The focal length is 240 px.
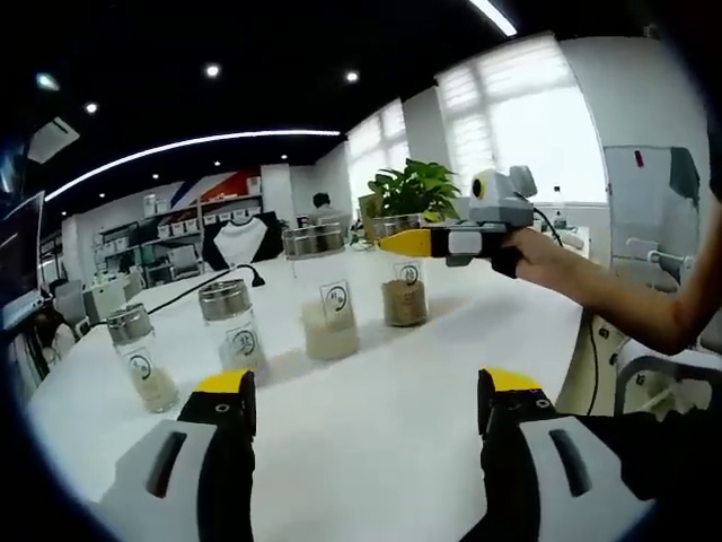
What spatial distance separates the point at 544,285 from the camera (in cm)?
21.5

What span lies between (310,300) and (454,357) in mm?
134

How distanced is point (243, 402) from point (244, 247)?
1227mm

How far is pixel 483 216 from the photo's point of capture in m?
0.247

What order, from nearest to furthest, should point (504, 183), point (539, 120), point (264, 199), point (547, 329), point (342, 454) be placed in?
point (342, 454) → point (547, 329) → point (504, 183) → point (539, 120) → point (264, 199)

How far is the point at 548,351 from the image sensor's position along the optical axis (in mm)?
156

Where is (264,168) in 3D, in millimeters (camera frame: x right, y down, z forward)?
(-2344, -2261, 4644)

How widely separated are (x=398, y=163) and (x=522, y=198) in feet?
10.786

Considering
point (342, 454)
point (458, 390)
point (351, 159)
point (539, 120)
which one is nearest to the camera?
point (342, 454)

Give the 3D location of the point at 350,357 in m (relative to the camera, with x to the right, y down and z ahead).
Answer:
(-0.017, 0.083, 0.213)

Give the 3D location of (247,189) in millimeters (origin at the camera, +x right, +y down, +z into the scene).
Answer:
(-2680, -1774, 4561)

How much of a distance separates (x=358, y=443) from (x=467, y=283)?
1.096 ft

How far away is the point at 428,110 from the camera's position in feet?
7.982

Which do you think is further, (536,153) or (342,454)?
(536,153)

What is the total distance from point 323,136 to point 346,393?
5274 mm

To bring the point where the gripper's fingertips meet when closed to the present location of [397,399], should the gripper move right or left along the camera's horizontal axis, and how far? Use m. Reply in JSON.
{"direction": "right", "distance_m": 0.023}

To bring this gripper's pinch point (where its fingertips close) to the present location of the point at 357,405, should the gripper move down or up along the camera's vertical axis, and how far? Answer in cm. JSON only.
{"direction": "down", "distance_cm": 4.5}

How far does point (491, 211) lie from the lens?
0.231 m

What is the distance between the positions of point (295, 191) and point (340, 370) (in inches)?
219.54

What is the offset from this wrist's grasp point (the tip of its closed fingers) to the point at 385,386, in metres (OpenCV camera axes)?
(0.015, 0.039, 0.040)

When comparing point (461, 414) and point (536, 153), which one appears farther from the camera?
point (536, 153)

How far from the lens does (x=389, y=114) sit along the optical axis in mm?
3040

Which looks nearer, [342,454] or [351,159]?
[342,454]

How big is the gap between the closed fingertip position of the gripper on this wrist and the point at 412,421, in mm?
54

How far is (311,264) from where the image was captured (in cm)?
19.2

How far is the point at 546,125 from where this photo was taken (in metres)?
1.396

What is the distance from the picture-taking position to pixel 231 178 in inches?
173.32
